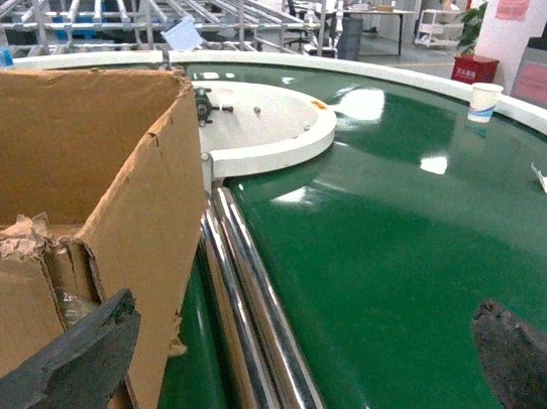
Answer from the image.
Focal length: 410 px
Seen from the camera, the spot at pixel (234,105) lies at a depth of 1.149m.
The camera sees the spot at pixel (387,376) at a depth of 0.354m.
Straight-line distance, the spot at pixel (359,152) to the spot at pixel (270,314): 0.500m.
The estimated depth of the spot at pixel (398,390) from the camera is 0.342m.
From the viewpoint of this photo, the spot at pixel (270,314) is 0.410m away.
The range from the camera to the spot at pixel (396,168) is 0.768m.
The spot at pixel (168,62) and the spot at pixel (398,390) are 1.486m apart.
